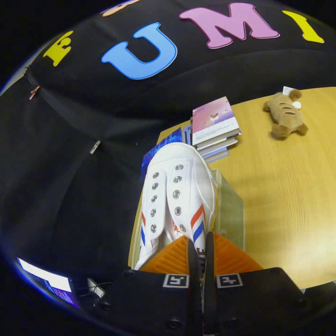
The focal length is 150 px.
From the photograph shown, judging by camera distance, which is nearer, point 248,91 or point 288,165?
point 288,165

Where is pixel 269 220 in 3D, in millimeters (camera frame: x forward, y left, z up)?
(289, -239, -146)

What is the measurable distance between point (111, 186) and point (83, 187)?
0.690 feet

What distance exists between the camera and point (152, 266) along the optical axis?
0.276 feet

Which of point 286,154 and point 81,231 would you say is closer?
point 286,154

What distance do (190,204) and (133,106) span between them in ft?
2.83

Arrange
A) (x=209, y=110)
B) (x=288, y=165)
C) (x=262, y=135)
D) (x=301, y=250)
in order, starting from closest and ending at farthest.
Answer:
(x=301, y=250), (x=288, y=165), (x=262, y=135), (x=209, y=110)

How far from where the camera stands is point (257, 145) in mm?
438

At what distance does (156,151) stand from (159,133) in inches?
14.01

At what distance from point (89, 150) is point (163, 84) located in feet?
2.21

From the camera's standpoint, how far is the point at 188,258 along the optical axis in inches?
3.67

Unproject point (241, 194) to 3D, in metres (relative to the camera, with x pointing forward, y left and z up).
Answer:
(0.384, -0.203, -0.086)

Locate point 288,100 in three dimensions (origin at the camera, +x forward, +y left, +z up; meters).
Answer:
(0.371, -0.408, 0.295)

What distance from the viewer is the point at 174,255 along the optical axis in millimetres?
99

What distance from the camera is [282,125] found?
34.4 cm

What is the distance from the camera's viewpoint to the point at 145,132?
1.02 m

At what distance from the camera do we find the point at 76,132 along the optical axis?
2.985ft

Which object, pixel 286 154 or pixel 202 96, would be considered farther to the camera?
pixel 202 96

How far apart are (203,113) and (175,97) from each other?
27.1 centimetres

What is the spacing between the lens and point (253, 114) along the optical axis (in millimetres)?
535

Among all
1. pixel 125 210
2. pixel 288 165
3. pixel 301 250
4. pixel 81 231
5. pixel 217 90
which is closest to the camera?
pixel 301 250

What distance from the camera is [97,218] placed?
85.7cm

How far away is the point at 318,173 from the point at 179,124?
74.9 centimetres
